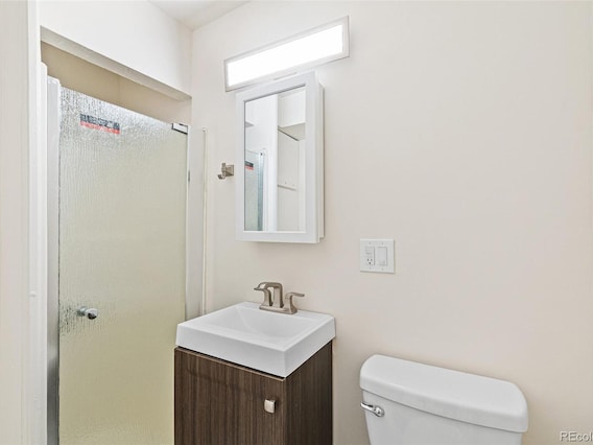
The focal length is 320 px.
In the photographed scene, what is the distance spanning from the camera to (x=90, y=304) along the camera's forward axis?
50.1 inches

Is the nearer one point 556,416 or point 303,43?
point 556,416

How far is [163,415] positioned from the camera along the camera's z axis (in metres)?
1.58

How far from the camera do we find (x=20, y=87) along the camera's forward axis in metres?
0.31

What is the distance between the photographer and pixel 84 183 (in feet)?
4.09

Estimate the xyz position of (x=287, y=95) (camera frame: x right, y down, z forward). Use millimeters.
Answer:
(-37, -525, 1339)

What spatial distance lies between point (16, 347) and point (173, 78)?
1.59m

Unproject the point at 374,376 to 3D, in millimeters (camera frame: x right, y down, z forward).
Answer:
(246, 487, 1026)

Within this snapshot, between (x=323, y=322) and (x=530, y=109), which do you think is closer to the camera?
(x=530, y=109)

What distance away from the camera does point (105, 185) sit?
1325 millimetres

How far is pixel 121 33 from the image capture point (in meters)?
1.36

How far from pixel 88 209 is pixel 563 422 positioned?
175 cm

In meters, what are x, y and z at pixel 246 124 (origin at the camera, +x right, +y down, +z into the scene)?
(-0.22, -0.44, 1.45)

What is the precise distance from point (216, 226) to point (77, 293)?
646 millimetres

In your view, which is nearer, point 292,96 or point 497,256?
point 497,256

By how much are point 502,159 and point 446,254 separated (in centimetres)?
35

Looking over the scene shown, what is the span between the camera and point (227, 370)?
3.52ft

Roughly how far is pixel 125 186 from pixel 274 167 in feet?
2.14

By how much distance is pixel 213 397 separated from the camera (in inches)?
43.4

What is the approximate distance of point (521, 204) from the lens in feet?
3.27

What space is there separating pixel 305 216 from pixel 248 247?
1.21 ft
